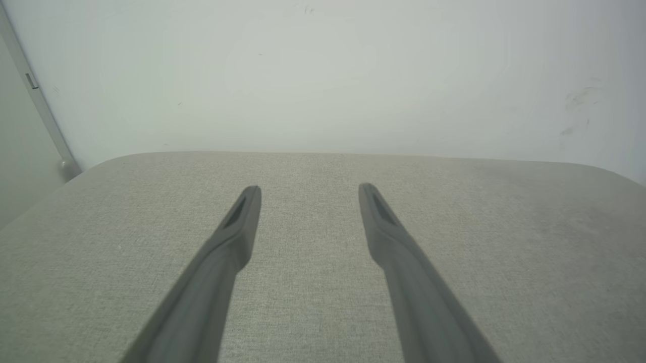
How far into the scene is the surface at (100,168), counting from the camera? Answer: I'd estimate 43.4 centimeters.
In this picture, how far from the camera is the surface at (376,229)? Answer: 7.9 centimeters, roughly.
In this image, which is closer: the surface at (568,258) or the surface at (294,138)? Answer: It's the surface at (568,258).
Is it the case that the surface at (395,50) is closer to the camera than the surface at (90,180)? (Y/N) Answer: N
From the camera, how far is the surface at (310,196)? Answer: It's 34.9 centimeters away.
how far apart the surface at (376,229) and the surface at (568,258) Answer: Best guess: 33.2 centimeters.
